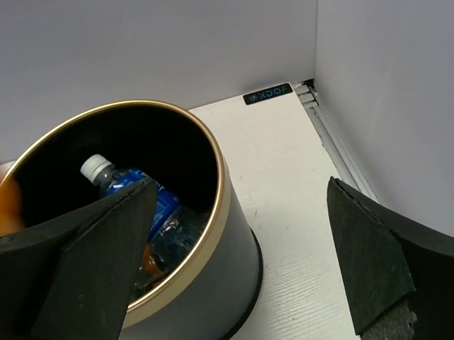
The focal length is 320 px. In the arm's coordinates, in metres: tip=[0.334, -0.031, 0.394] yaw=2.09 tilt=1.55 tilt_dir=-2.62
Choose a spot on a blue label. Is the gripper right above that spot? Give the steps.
Blue label: pixel (169, 202)
Going straight down, the gripper lands at: (286, 325)
Gap right in the picture ≈ -0.118 m
Gap up in the picture ≈ 0.097 m
Picture right, in the arm's axes = (cos(yaw), sin(yaw)) = (cos(2.09), sin(2.09)) = (-0.496, 0.868)
Picture up, in the arm's axes = (-sin(yaw), cos(yaw)) = (-0.868, -0.496)
Move = gap right · picture right + gap up · picture up = -0.118 · (-0.496, 0.868) + 0.097 · (-0.868, -0.496) = (-0.026, -0.151) m
Goal = tip + move = (0.334, -0.031) + (-0.026, -0.151) = (0.308, -0.182) m
Length of the move = √((-0.026)² + (-0.151)²) = 0.153 m
Lined up (within 0.02 m)? 0.153 ≥ 0.02, so no
